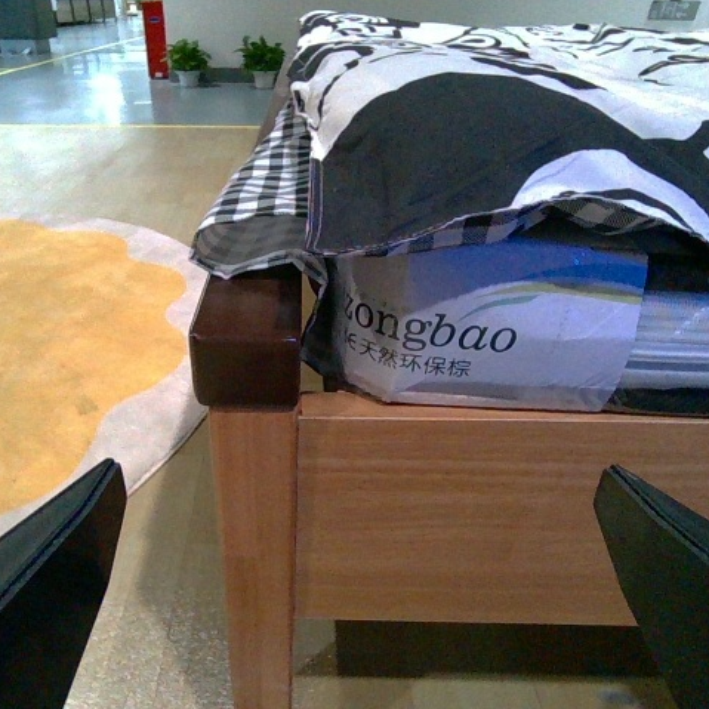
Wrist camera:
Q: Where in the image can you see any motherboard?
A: I don't see any motherboard in this image.
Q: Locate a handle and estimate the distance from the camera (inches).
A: This photo doesn't show any handle.
